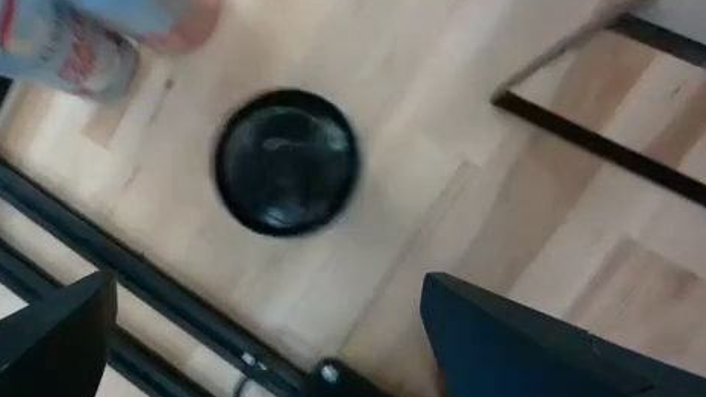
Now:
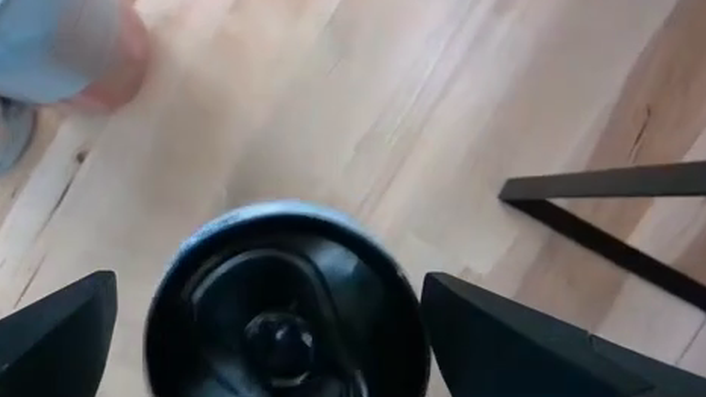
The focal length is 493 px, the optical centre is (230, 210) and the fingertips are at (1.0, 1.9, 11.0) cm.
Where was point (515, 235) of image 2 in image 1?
[505, 132]
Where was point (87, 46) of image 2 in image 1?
out of view
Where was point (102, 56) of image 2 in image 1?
[184, 1]
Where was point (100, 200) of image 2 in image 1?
[182, 117]
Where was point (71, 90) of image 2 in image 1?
[163, 26]
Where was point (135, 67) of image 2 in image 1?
[209, 16]
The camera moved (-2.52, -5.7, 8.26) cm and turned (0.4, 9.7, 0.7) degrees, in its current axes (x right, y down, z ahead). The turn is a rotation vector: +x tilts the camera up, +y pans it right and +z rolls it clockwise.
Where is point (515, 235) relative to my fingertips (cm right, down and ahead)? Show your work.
Match in image 1: (505, 132)
Lens distortion: small
With the camera's turn undone = (505, 132) rotated by (-0.4, -9.7, -0.7) degrees = (403, 139)
Shift in x = 403 − 515 = -112 px
Pixels from centre = 403 − 230 = 173 px
Depth = (focal length × move right − pixels from centre × move ahead) ÷ shift = (493 × (-2.52) − 173 × 8.26) ÷ (-112) = (-1242.36 − 1428.98) ÷ (-112) = -2671.34 ÷ (-112) = 23.9 cm
Right of the camera = (x − centre x) × depth ÷ focal length = (515 − 230) × 23.9 ÷ 493 = 13.8 cm
Down from the camera = (y − centre y) × depth ÷ focal length = (235 − 210) × 23.9 ÷ 493 = 1.2 cm
From the fingertips = (right, down, depth) − fingertips = (13.8, 1.2, 23.9) − (1.0, 1.9, 11.0) = (12.8, -0.7, 12.9) cm
Is that point where the fingertips would close? no
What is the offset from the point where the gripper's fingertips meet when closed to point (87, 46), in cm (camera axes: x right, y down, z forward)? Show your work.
Match in image 1: out of view, so can't triangulate
Depth ≈ 17.7 cm
Right of the camera = (x − centre x) × depth ÷ focal length = (87 − 230) × 17.7 ÷ 493 = -5.1 cm
Down from the camera = (y − centre y) × depth ÷ focal length = (46 − 210) × 17.7 ÷ 493 = -5.9 cm
From the fingertips = (right, down, depth) − fingertips = (-5.1, -5.9, 17.7) − (1.0, 1.9, 11.0) = (-6.1, -7.8, 6.7) cm
Is that point where the fingertips would close? no
